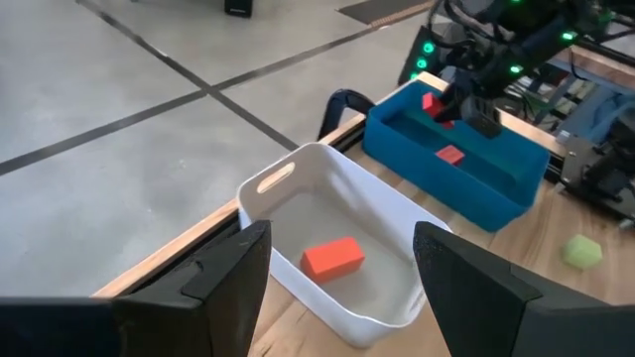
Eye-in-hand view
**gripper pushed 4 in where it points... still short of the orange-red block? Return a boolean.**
True

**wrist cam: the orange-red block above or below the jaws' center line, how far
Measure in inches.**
down 5

